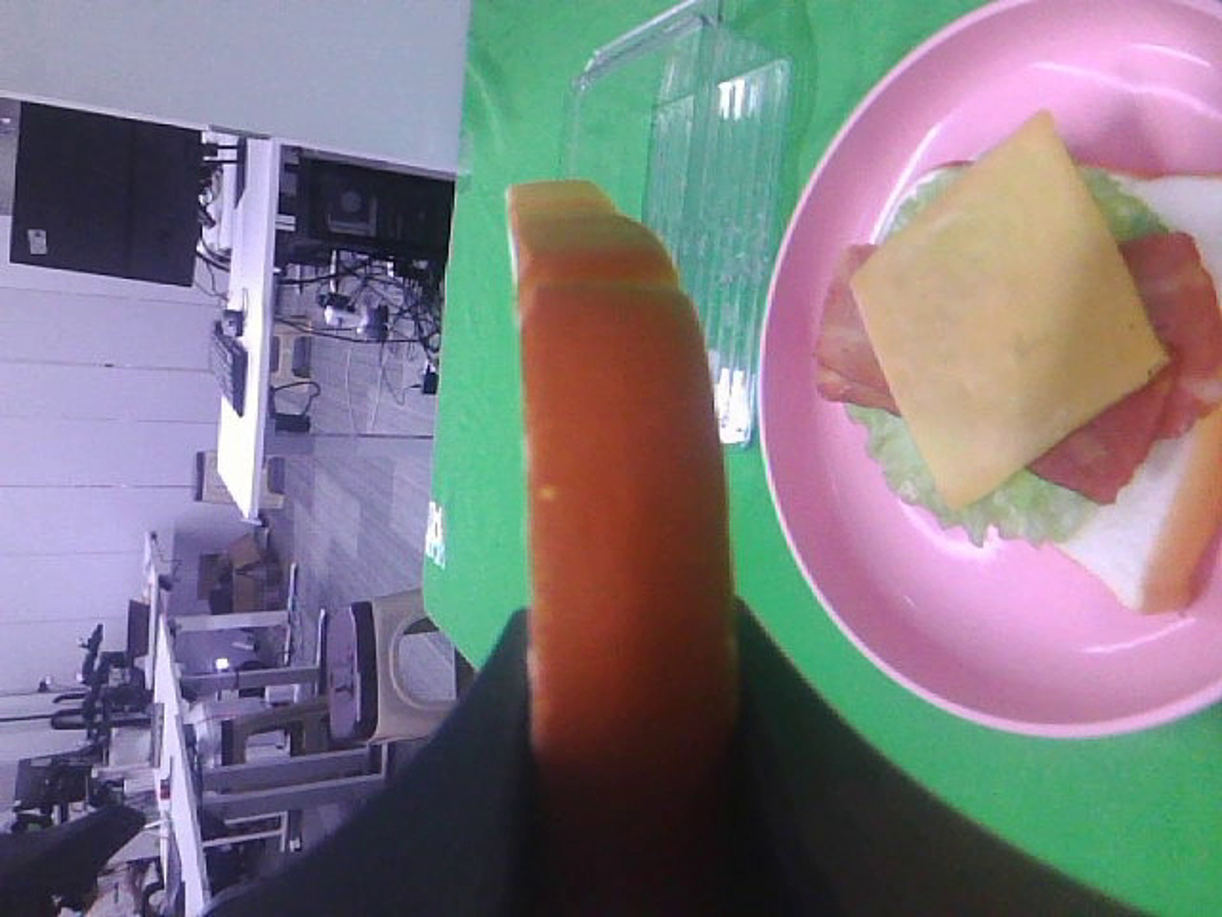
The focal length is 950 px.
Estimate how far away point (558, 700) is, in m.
0.080
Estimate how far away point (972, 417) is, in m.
0.277
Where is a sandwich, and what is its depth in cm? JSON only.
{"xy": [1020, 344], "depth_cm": 26.2}
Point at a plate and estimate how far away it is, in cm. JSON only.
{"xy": [999, 631], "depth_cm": 29.1}
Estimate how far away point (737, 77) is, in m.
0.444
